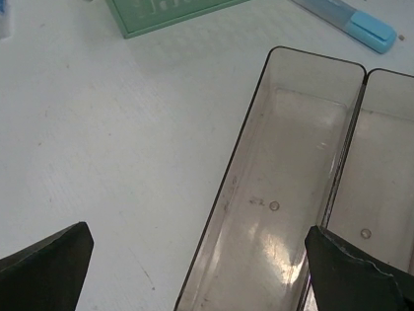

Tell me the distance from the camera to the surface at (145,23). 0.409 m
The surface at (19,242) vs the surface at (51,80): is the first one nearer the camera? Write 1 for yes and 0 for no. 1
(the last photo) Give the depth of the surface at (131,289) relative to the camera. 0.319 m
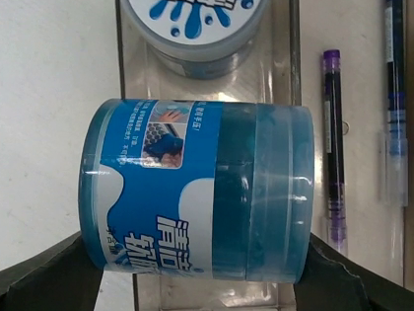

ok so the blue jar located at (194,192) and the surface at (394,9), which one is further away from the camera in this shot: The surface at (394,9)
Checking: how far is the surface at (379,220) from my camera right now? 0.232 m
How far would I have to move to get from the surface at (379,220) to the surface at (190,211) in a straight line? 0.165 m
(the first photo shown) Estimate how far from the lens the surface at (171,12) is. 0.407 m
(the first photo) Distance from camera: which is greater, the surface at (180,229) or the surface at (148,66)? The surface at (148,66)
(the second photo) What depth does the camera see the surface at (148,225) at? 0.114 m
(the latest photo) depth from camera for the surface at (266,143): 0.115 m
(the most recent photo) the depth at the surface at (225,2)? 0.161 m
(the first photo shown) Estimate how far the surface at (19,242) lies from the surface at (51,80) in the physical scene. 0.170 m
